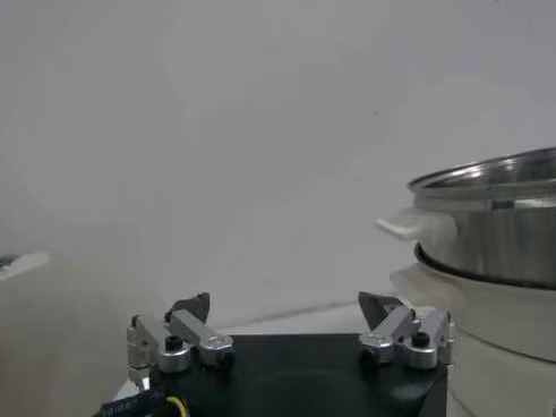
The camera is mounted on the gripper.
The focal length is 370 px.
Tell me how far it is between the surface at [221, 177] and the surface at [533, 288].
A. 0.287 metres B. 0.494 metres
B. 0.494 metres

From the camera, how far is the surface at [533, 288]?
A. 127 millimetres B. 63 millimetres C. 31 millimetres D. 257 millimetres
D. 257 millimetres

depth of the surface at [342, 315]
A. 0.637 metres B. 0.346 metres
A. 0.637 metres

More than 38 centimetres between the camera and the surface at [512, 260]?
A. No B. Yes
A. No

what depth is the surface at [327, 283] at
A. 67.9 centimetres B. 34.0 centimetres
A. 67.9 centimetres

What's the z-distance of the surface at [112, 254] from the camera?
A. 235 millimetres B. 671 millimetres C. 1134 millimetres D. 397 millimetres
B. 671 millimetres

